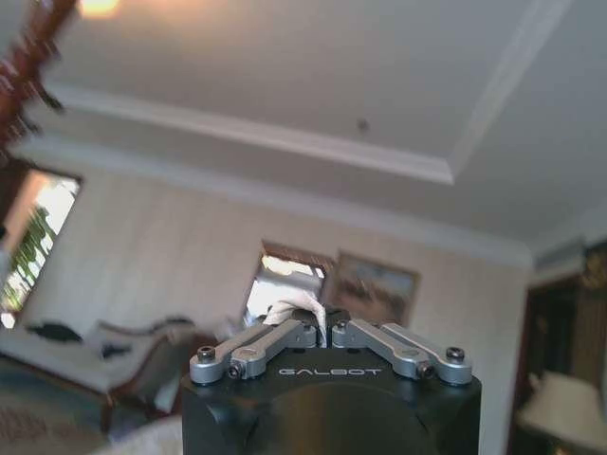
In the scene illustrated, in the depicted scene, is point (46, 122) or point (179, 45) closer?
point (179, 45)

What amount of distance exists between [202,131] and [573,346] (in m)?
3.21

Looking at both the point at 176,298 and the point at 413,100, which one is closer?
the point at 413,100

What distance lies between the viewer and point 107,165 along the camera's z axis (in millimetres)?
4451

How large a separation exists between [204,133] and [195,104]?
259 mm

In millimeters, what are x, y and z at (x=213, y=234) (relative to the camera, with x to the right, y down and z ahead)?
(-911, 48, 4005)

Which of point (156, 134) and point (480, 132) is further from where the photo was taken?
point (156, 134)

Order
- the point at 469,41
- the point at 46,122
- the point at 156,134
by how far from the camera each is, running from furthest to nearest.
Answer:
the point at 46,122
the point at 156,134
the point at 469,41

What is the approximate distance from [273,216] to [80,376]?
2.24m

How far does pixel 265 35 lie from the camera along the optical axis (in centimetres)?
206.8

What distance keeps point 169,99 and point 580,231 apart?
3.37 meters

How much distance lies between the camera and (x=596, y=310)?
2325 mm

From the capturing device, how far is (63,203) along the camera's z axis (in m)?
4.43

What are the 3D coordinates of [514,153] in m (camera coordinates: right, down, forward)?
(1.308, -0.467, 2.231)

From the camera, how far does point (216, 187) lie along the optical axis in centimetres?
417.2

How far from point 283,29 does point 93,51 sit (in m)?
1.63

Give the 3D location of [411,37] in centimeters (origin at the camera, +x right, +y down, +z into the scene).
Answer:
(54.7, -93.7, 178.9)

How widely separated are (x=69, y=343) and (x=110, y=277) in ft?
2.49

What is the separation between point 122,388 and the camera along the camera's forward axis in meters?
2.88

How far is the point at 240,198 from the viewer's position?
4092mm

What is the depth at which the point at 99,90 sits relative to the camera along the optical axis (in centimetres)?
331.0

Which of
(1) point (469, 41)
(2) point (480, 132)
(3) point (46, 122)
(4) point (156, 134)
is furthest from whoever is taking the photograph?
(3) point (46, 122)

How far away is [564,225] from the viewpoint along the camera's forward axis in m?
2.92
